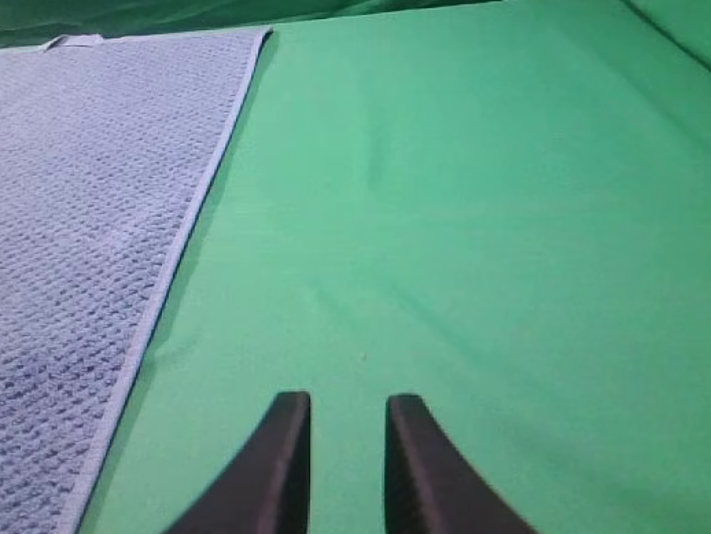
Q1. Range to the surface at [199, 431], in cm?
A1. 33.1 centimeters.

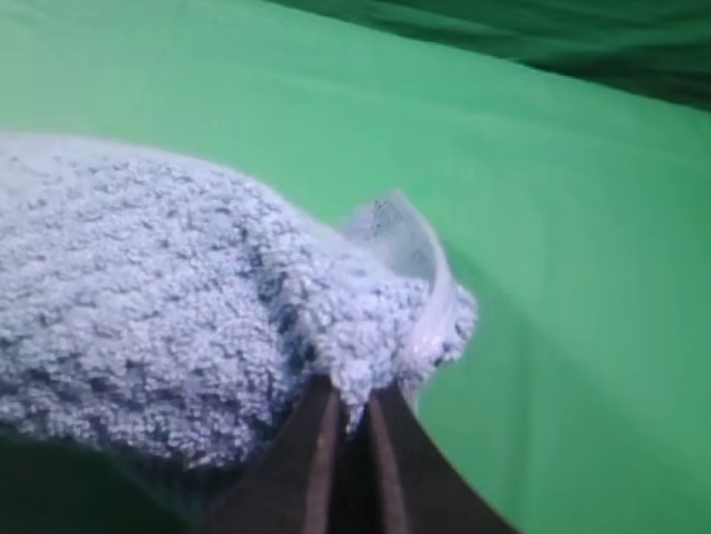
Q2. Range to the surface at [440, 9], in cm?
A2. 58.6 centimeters.

